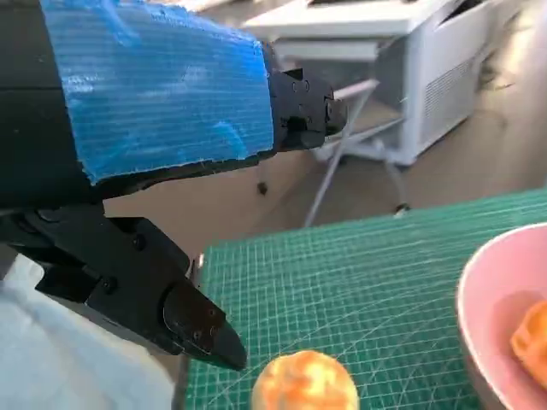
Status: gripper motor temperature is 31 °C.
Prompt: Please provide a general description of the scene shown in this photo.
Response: A black robotic gripper with blue tape on its upper part extends over a green cutting mat marked with a grid. A round, golden-brown item rests on the mat, and a pink bowl holding an orange-brown item stands at the right. In the blurred background, white equipment and a thin metal stand can be seen on a greyish-brown floor.

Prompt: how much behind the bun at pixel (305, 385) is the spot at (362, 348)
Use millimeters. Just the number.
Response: 60

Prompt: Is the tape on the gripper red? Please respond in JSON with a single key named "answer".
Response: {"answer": "no"}

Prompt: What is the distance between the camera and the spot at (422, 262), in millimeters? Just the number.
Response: 357

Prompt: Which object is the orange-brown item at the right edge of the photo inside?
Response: The orange-brown item is inside the pink bowl.

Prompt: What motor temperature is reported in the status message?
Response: The reported gripper motor temperature is 31 °C.

